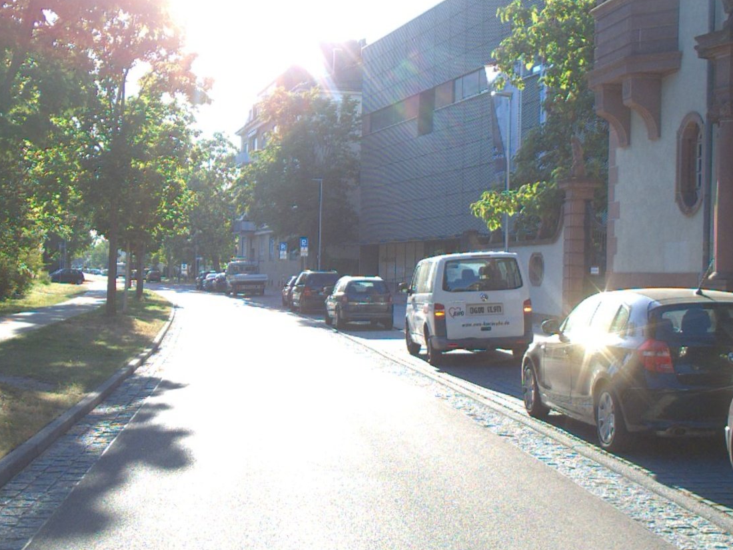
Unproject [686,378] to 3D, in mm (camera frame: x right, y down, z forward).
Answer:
(2689, 831, 9306)

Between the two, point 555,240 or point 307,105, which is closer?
point 555,240

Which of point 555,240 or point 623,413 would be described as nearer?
point 623,413

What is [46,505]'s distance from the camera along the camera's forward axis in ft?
22.7

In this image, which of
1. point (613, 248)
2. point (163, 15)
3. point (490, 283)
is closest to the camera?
point (163, 15)

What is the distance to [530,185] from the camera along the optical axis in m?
32.0

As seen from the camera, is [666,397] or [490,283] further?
[490,283]

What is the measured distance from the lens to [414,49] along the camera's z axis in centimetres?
6119

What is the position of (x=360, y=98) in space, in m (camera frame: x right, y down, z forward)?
(-0.45, -12.13, 77.83)

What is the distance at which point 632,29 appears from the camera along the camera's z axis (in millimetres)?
21529

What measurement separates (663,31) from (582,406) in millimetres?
12355

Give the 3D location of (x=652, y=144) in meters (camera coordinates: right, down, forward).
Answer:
(5.72, -2.50, 22.08)

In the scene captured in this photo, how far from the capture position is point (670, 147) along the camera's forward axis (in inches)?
841

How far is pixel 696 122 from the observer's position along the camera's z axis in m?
20.7

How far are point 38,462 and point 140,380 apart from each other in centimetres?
681

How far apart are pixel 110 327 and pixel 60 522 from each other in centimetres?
1948

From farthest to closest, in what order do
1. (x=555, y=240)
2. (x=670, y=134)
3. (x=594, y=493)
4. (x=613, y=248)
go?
1. (x=555, y=240)
2. (x=613, y=248)
3. (x=670, y=134)
4. (x=594, y=493)

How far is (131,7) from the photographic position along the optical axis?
11.1 m

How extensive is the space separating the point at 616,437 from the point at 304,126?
5998 centimetres

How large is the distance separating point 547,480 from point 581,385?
9.16ft

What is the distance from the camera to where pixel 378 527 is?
6365 millimetres

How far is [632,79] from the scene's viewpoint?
70.8ft

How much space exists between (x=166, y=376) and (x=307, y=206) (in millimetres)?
55991
